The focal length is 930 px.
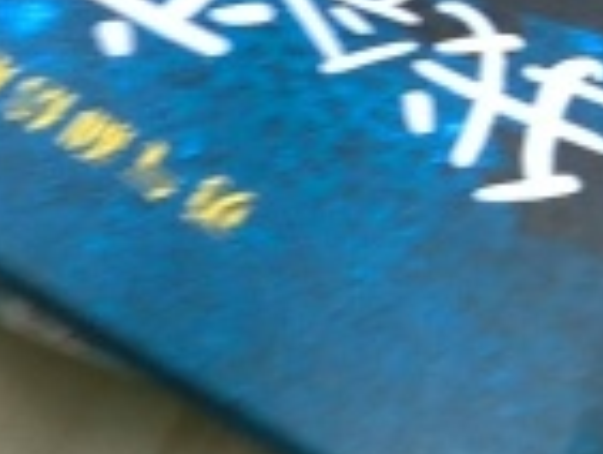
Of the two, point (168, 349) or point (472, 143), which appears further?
point (472, 143)

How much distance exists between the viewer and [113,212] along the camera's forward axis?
109 mm

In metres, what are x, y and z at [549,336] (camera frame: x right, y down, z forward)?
(0.028, 0.013, 0.110)

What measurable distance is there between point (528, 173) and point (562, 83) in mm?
23

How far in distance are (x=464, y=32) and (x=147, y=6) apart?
0.163 ft

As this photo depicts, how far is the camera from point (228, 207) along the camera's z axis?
0.113 metres

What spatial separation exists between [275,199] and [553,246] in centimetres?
3.6

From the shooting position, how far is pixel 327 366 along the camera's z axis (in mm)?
102

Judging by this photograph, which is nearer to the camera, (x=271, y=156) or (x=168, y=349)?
(x=168, y=349)

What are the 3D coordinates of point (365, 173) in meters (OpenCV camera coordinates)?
(0.008, -0.007, 0.123)

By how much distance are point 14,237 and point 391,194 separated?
0.048 m

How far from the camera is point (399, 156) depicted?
12.7cm

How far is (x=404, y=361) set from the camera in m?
0.104

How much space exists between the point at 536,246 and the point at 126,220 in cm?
5.1

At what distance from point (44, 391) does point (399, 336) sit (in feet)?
0.218

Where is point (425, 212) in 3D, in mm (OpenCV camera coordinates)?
(15, -2, 120)

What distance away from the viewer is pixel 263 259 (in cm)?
10.9

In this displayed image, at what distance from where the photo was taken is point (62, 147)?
0.114 meters

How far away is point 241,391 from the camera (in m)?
0.098

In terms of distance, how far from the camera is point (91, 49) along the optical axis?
0.421ft
